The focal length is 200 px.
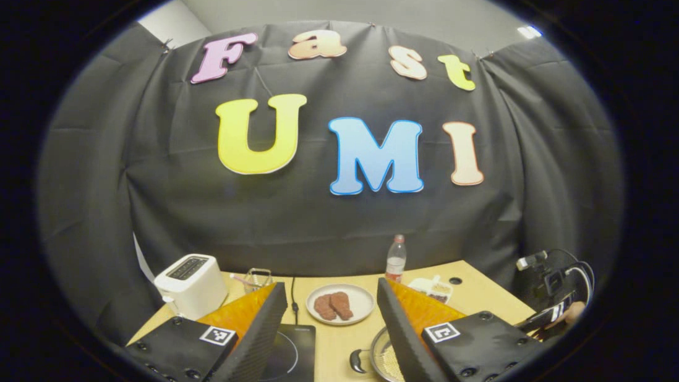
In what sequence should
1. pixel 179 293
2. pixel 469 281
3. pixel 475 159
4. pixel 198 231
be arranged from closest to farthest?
1. pixel 179 293
2. pixel 469 281
3. pixel 198 231
4. pixel 475 159

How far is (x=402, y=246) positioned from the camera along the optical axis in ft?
1.975

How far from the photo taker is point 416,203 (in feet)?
2.337

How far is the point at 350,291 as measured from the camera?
593 millimetres

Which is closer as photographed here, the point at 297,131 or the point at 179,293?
the point at 179,293

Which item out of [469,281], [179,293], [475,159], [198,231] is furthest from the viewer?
[475,159]

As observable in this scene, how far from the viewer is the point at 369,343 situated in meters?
0.357

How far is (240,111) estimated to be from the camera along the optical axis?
59.9 centimetres

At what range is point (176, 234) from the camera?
2.004 feet

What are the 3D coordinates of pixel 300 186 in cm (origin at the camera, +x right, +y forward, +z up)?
(-13.4, 66.5, 1.6)

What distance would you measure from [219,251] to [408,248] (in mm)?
762

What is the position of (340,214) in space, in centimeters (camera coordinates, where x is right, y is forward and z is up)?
(0.4, 69.4, -9.3)

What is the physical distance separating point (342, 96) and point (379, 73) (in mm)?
212

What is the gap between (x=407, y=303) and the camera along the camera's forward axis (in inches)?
3.97

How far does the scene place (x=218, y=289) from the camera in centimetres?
47.5

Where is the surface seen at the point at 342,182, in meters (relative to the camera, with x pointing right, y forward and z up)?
(0.010, 0.682, 0.035)

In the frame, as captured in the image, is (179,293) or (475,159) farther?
(475,159)

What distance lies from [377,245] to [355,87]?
2.268 feet

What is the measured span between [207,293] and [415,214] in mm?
783

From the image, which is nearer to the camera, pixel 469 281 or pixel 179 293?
pixel 179 293

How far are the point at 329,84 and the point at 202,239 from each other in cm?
85.4

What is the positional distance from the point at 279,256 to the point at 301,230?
0.512 ft

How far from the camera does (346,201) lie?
0.690 meters
